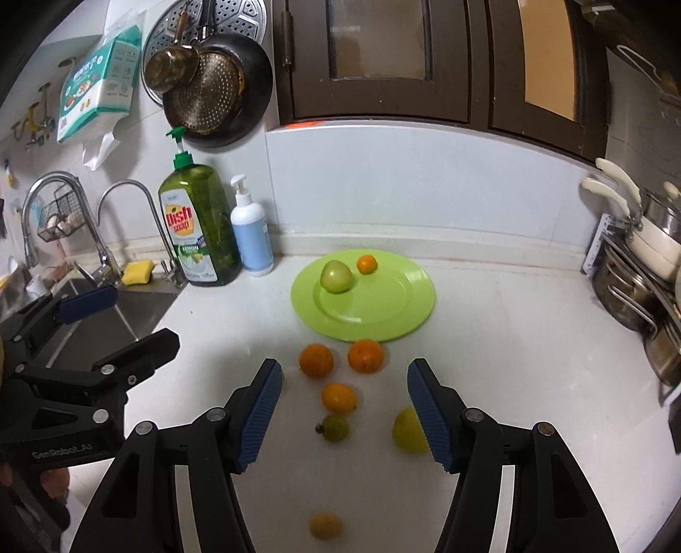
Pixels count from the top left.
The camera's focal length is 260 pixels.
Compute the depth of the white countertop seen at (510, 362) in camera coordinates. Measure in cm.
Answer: 29.7 cm
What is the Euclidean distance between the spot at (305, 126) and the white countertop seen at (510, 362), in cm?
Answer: 48.7 cm
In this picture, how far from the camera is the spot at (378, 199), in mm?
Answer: 449 mm
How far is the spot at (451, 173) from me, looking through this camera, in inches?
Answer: 15.7 in
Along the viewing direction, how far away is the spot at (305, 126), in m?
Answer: 0.383 m
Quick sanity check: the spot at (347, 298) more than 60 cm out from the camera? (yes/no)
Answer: no
